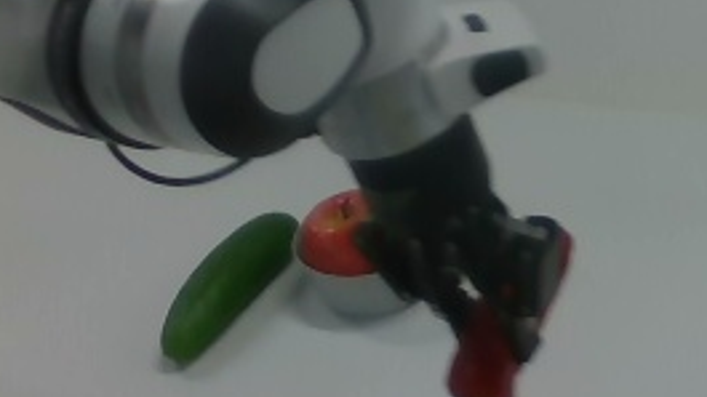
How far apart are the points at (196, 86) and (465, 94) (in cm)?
17.0
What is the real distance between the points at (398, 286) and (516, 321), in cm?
7.7
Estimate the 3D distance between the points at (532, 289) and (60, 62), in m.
0.290
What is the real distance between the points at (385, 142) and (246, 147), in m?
0.104
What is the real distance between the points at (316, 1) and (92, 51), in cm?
11.1
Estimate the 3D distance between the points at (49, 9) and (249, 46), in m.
0.123
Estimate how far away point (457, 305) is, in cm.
98.1
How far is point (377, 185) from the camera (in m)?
0.879
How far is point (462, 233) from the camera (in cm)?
91.5
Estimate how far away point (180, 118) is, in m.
0.746
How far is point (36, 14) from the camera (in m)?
0.792
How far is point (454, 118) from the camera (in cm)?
88.7
